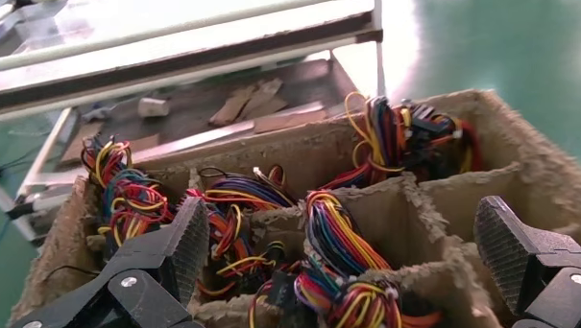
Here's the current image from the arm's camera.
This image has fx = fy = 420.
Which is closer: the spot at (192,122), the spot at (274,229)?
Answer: the spot at (274,229)
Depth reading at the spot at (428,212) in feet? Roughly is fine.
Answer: 1 ft
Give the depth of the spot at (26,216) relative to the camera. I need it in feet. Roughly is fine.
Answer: 4 ft
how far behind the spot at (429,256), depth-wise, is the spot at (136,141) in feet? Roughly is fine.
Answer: 4 ft
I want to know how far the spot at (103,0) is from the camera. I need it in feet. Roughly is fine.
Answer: 5 ft
